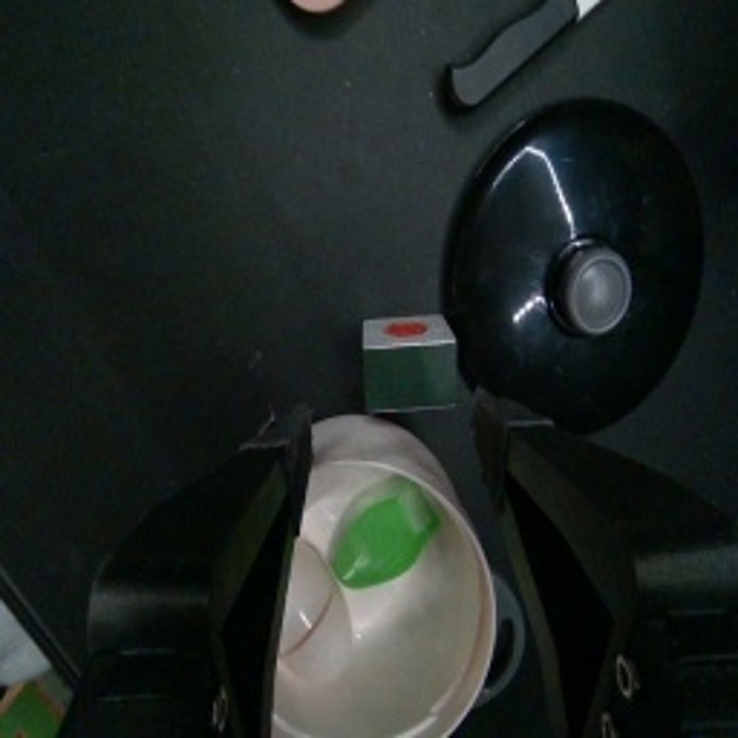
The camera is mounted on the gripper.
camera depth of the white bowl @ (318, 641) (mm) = 217
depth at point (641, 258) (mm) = 193
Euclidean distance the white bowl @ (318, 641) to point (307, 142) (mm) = 172
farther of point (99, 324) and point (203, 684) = point (99, 324)
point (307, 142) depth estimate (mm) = 193
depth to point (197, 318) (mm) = 205
